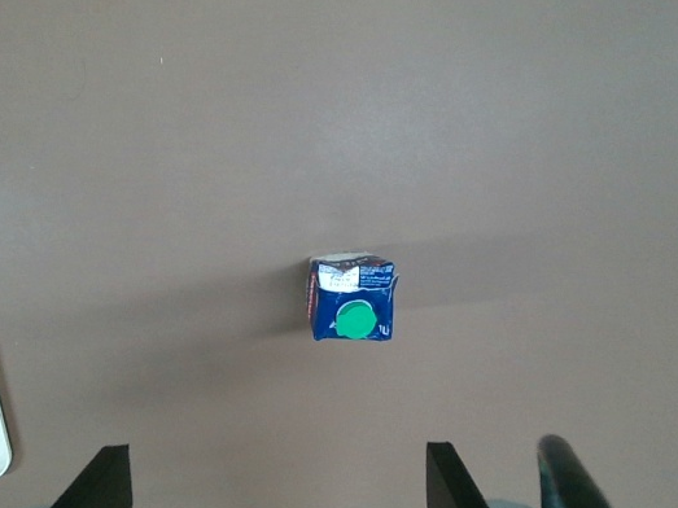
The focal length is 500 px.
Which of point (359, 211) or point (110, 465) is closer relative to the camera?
point (110, 465)

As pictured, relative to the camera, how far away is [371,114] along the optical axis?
1.980 feet

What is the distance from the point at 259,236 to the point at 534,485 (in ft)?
1.60

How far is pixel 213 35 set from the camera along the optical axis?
58.5cm

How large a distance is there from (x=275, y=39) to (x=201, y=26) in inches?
3.45

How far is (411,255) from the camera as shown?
2.049 ft

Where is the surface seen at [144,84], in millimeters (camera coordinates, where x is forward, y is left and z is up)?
(587, 231, 201)

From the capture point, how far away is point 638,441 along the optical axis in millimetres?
665

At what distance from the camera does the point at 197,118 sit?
0.59 m

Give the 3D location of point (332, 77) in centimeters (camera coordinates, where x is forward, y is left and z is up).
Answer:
(59.7, 0.8, 20.8)

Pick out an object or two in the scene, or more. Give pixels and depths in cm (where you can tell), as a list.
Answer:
- black cable (580,500)
- milk (350,301): 42.0 cm

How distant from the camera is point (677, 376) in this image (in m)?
0.66

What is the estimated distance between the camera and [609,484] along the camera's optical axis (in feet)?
2.20

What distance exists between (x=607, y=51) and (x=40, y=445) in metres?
0.86

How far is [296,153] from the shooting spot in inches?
23.80

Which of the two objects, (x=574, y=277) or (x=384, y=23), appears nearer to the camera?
(x=384, y=23)

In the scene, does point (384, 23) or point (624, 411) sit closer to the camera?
point (384, 23)

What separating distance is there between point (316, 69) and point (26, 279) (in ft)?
1.45
